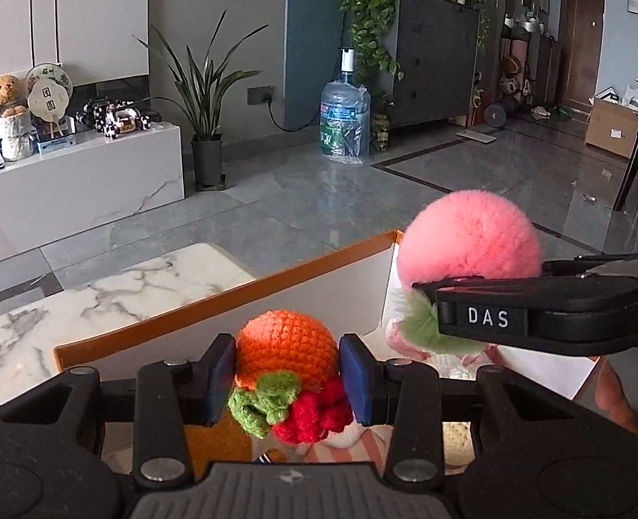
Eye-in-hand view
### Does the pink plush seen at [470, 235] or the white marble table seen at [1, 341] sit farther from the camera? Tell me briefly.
I'd go with the white marble table.

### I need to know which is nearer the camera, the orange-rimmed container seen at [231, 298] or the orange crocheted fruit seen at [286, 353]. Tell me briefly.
The orange crocheted fruit.

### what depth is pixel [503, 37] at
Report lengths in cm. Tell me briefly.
Close to 395.0cm.

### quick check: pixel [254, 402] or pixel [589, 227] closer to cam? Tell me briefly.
Pixel [254, 402], I think.

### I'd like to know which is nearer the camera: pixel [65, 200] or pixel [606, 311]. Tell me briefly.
Pixel [606, 311], by the look of it.

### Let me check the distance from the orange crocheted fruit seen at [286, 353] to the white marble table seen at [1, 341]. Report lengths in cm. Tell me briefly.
About 38.8cm, straight-line.

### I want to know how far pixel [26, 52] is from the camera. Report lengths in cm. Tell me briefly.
Depth: 113.7cm.

